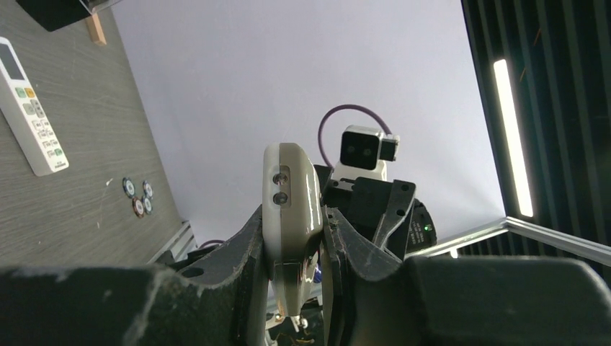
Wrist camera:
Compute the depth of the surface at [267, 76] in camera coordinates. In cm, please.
82.8 centimetres
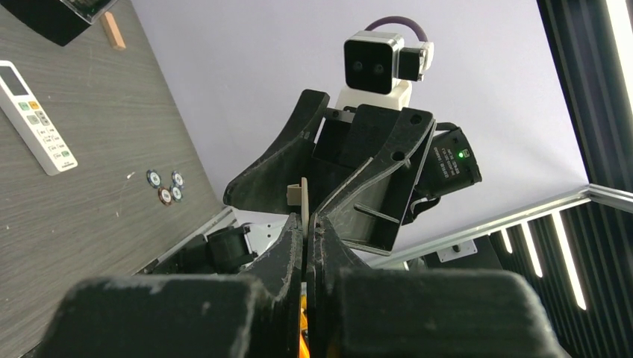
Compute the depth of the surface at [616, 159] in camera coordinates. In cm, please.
227.7 centimetres
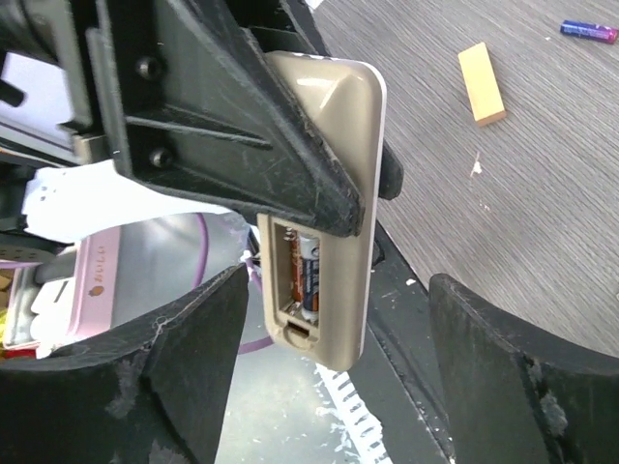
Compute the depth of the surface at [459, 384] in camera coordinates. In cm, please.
10.8 centimetres
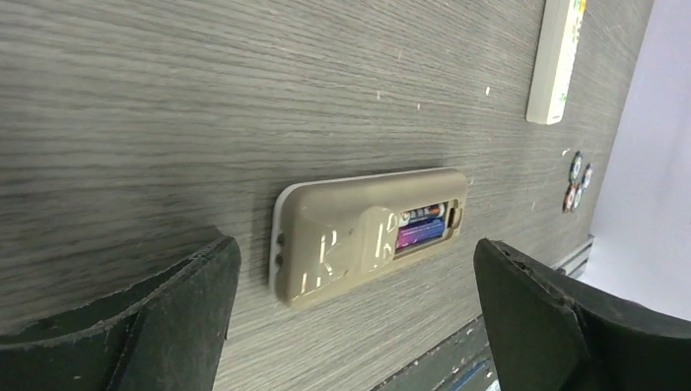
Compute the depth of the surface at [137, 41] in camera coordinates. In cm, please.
11.6 centimetres
